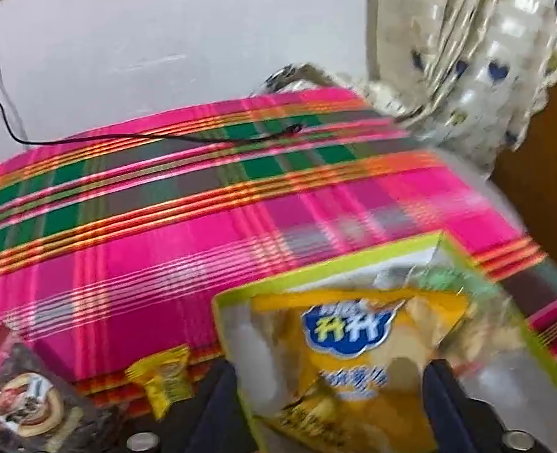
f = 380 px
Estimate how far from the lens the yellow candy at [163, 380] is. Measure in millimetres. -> 170 millimeters
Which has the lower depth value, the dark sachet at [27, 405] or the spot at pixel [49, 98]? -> The dark sachet at [27, 405]
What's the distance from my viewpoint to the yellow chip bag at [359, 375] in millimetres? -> 135 millimeters
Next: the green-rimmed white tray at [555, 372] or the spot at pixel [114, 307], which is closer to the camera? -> The green-rimmed white tray at [555, 372]
